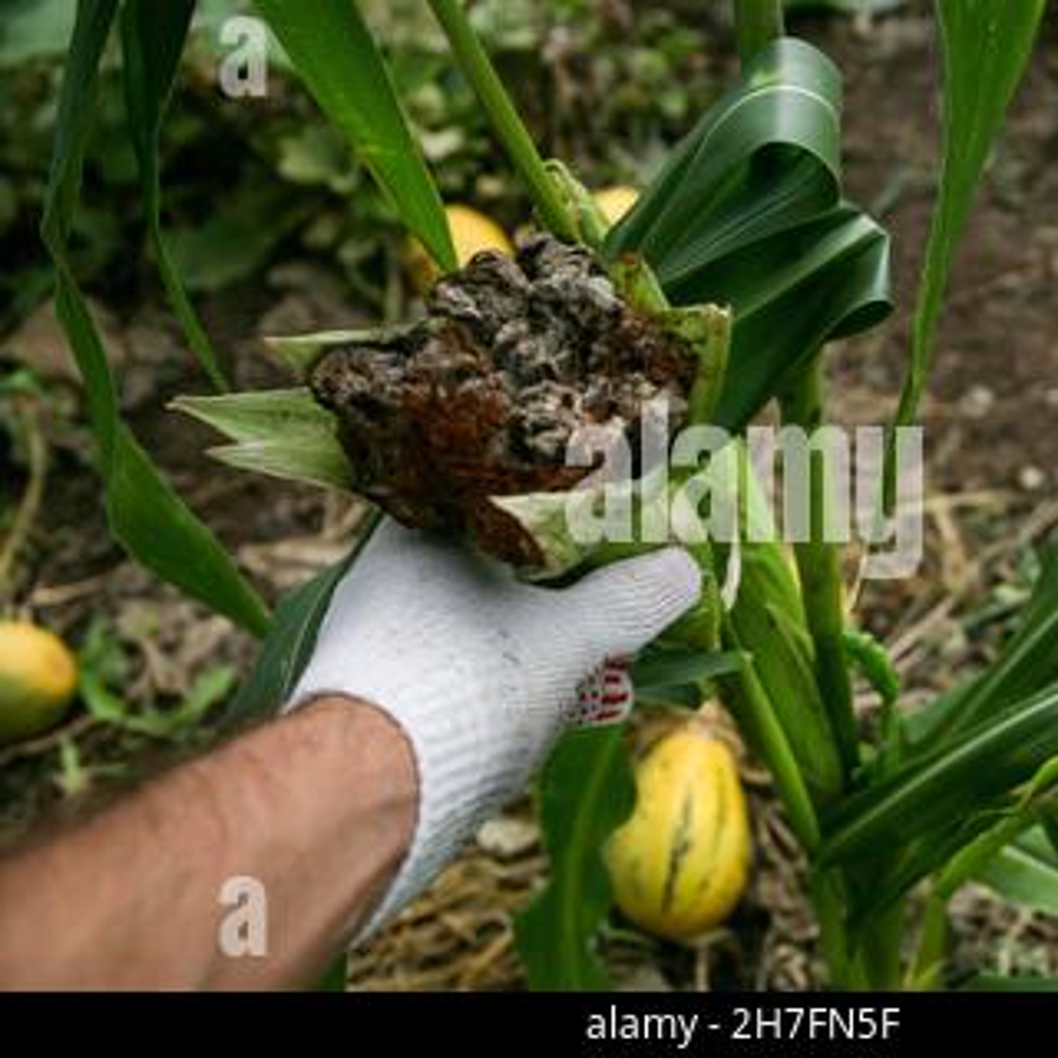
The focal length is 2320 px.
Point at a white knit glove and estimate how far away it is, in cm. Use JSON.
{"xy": [481, 669], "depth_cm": 95.8}
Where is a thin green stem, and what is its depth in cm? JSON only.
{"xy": [824, 573], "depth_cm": 107.2}
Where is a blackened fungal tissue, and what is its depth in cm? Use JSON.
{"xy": [497, 391], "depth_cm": 88.2}
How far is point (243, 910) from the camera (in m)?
0.823
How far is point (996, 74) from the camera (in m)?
0.939
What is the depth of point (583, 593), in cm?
97.3
